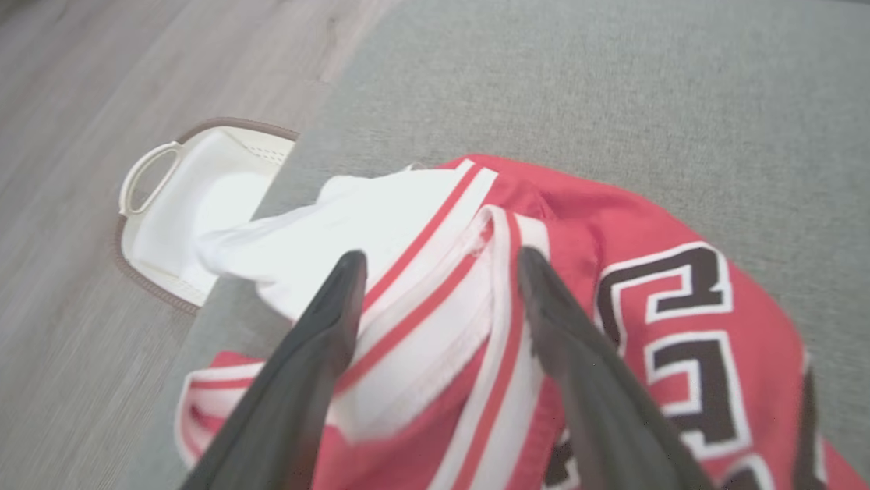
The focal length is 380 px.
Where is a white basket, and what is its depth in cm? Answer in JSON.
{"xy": [175, 202], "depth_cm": 52.5}
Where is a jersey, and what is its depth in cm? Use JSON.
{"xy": [581, 240], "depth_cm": 11.3}
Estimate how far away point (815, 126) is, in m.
0.157
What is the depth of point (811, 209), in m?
0.142
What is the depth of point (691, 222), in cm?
14.8
